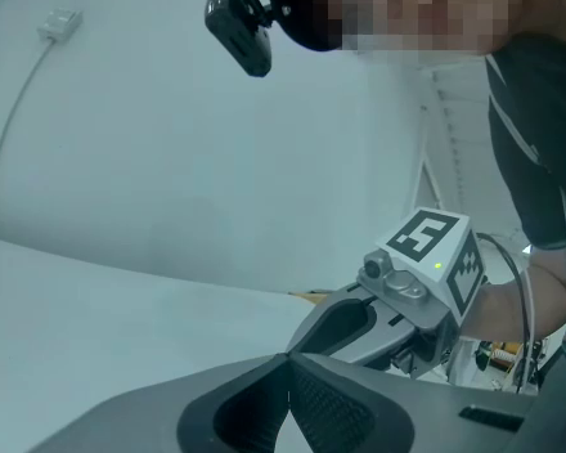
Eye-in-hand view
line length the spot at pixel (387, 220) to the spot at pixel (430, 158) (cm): 140
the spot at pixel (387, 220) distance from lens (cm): 120
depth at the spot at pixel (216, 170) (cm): 51
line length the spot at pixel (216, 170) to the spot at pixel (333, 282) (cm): 73
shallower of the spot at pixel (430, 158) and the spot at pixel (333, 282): spot at pixel (333, 282)
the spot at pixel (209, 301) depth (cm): 31
